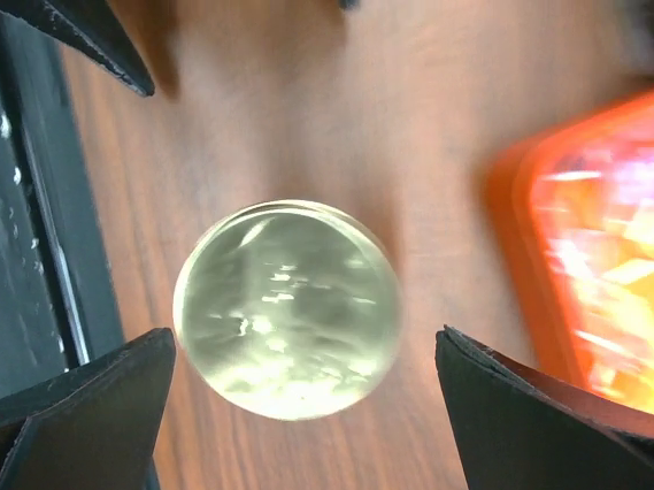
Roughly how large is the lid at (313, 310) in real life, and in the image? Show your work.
Actual size ≈ 7.7 cm
Endpoints: (174, 310), (399, 310)
Size in pixels = 399 - 174 = 225 px
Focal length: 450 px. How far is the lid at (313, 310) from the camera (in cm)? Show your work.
Distance from the camera = focal length × actual size / size in pixels = 450 × 7.7 / 225 = 15.4 cm
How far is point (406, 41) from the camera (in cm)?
20.0
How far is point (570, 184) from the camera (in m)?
0.201
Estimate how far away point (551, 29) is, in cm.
19.6
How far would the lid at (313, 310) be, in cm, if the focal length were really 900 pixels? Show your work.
Distance from the camera = focal length × actual size / size in pixels = 900 × 7.7 / 225 = 30.8 cm
